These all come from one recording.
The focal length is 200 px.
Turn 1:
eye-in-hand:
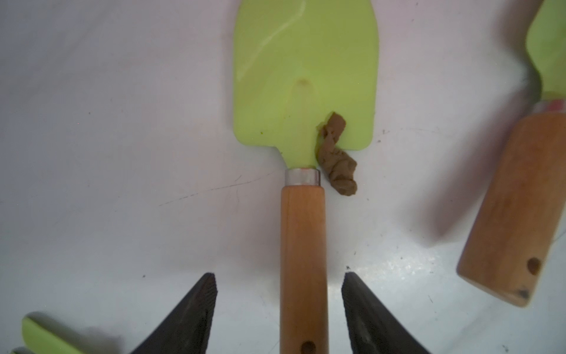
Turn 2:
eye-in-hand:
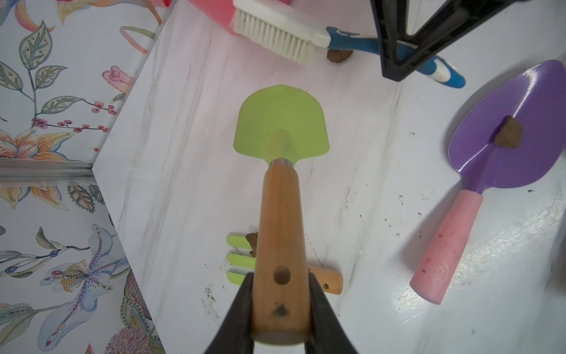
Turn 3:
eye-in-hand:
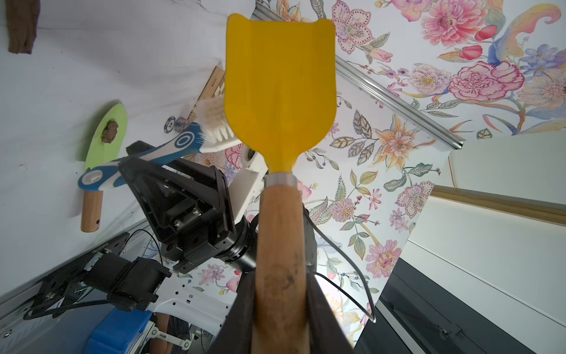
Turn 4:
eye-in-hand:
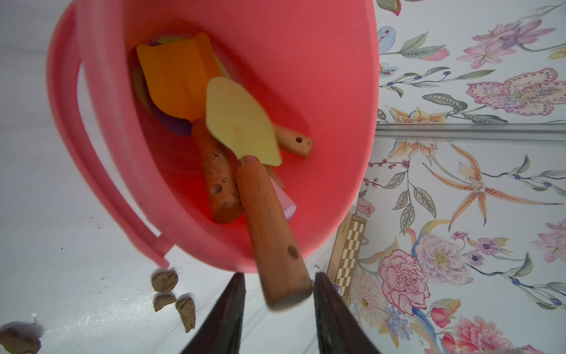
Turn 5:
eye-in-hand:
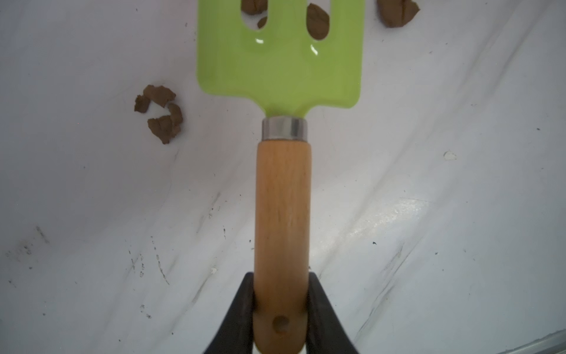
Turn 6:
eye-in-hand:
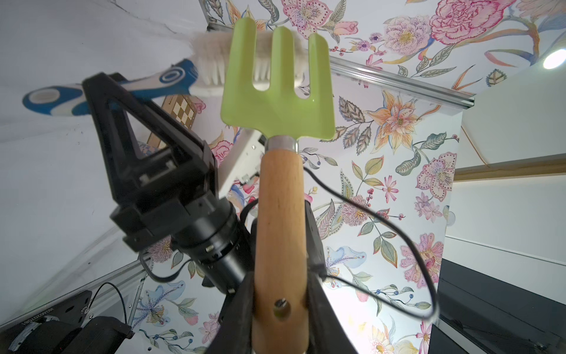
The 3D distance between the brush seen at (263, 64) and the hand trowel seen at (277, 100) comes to 0.032 m.
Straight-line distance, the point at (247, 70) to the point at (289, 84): 0.025 m.
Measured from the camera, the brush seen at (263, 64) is 0.124 m away.
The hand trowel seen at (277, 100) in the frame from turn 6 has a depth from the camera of 0.109 m.
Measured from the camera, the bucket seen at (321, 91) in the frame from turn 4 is 0.213 m away.
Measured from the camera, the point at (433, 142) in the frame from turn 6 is 0.710 m away.
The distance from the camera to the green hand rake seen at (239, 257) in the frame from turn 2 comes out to 0.303 m.
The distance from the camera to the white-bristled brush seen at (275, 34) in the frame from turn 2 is 0.165 m.
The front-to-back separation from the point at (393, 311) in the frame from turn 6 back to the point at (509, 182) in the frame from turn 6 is 0.832 m.
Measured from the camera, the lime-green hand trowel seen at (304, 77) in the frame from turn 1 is 0.094 m away.
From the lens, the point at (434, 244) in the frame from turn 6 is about 0.674 m away.
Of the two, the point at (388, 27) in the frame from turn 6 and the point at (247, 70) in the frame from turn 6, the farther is the point at (388, 27) in the frame from turn 6.
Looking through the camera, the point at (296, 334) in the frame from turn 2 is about 0.069 m away.
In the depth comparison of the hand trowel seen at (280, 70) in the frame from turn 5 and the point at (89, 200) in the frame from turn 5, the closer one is the hand trowel seen at (280, 70) in the frame from turn 5.
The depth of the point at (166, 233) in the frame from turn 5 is 0.192 m.
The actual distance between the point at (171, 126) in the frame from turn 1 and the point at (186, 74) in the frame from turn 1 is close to 0.028 m.
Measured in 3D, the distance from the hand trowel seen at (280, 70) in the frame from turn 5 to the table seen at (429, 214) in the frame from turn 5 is 0.177 m.
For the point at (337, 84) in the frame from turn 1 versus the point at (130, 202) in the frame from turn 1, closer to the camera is the point at (337, 84) in the frame from turn 1.
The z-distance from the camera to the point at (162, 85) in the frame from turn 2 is 0.404 m.
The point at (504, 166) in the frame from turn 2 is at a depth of 0.182 m.
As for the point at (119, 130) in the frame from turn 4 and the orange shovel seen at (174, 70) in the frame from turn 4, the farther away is the orange shovel seen at (174, 70) in the frame from turn 4.
